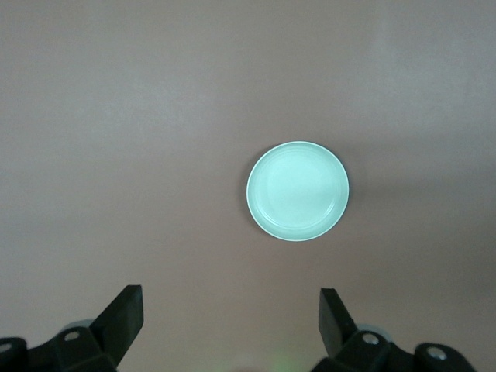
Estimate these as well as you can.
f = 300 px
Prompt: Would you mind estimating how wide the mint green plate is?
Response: 19.9 cm

